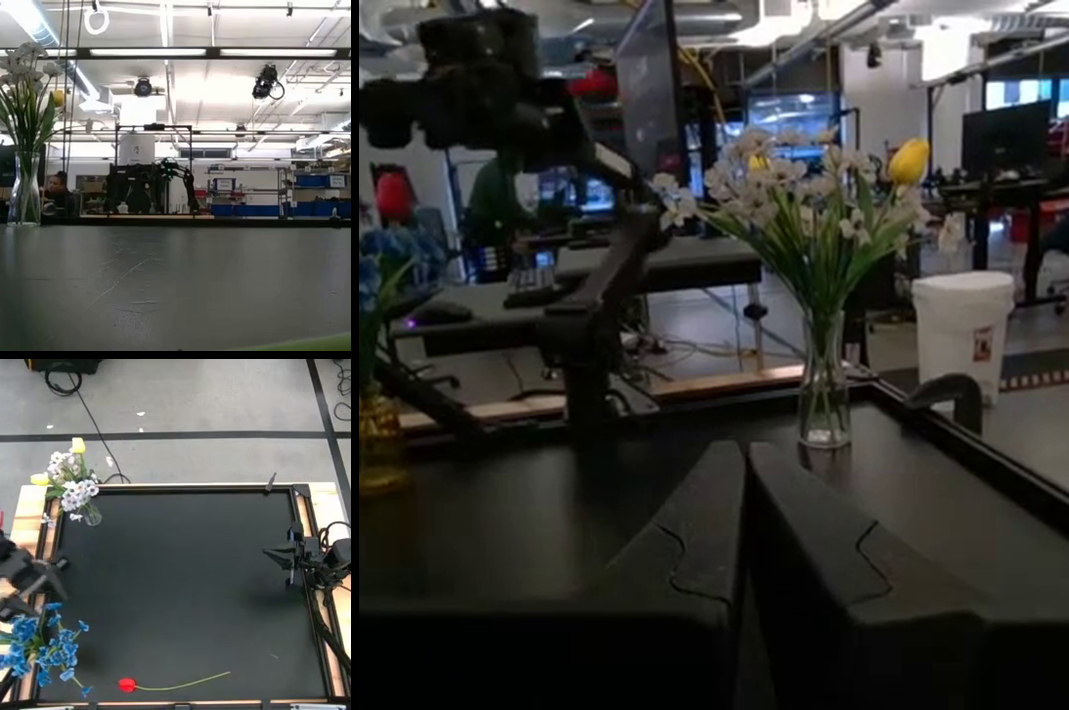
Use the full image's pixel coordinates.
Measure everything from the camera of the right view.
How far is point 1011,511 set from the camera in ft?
1.78

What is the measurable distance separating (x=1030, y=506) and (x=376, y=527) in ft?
1.91

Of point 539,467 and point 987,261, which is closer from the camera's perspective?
point 539,467

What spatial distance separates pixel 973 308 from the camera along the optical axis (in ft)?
9.32

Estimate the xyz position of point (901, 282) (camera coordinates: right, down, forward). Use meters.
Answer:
(1.431, -0.551, 4.937)

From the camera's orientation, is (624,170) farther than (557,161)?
Yes

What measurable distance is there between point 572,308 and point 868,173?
35.7cm

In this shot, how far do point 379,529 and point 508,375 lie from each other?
1.820ft

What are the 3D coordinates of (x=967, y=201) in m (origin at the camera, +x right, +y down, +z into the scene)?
(1.804, -1.093, 4.622)

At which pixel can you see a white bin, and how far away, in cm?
(963, 326), 287.5 cm

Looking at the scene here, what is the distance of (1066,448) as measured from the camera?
2.56 meters

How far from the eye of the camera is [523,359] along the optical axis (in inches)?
46.39

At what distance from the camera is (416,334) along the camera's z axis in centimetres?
115.6

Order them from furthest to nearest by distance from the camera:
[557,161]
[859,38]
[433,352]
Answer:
[859,38]
[433,352]
[557,161]

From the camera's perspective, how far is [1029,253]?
4.68m

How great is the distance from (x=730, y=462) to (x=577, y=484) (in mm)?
574

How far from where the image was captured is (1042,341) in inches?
156.02

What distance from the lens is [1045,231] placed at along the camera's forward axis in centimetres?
492.5
